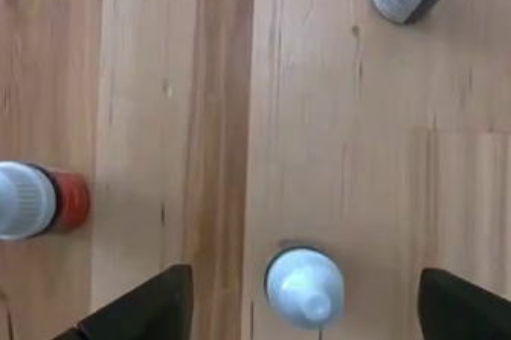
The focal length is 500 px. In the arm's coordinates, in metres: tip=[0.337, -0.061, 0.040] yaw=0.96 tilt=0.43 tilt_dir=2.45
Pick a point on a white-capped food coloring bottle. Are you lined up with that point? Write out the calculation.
White-capped food coloring bottle: at (304, 290)
Going straight down, the gripper lands at: (316, 292)
Offset right in the picture ~ -0.003 m
Offset up in the picture ~ 0.001 m
Picture right, in the arm's axes = (cos(yaw), sin(yaw)) = (cos(0.96), sin(0.96)) = (0.574, 0.819)
Picture up, in the arm's axes = (-sin(yaw), cos(yaw)) = (-0.819, 0.574)
Move = offset right * picture right + offset up * picture up = -0.003 * (0.574, 0.819) + 0.001 * (-0.819, 0.574) = (-0.003, -0.002) m
New position = tip + move = (0.337, -0.061) + (-0.003, -0.002) = (0.334, -0.063) m
Length of the move = sqrt((-0.003)**2 + (-0.002)**2) = 0.004 m
Lined up (within 0.02 m)? 0.004 < 0.02, so yes
